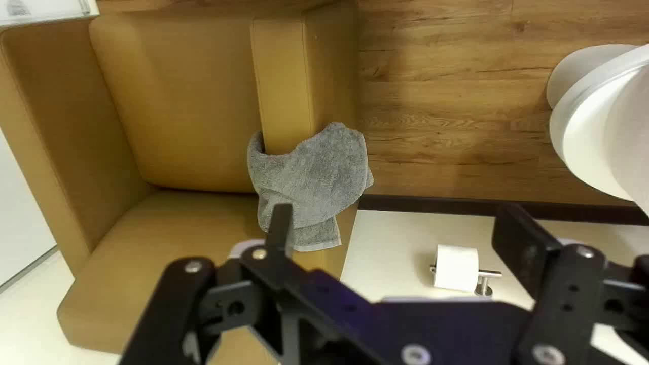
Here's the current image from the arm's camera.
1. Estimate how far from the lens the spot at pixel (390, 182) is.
152 cm
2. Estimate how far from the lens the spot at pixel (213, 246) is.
98 cm
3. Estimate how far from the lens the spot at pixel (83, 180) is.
100 cm
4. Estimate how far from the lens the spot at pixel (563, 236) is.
124 cm
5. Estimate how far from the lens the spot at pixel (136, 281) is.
92 cm
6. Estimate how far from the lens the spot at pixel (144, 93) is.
105 cm
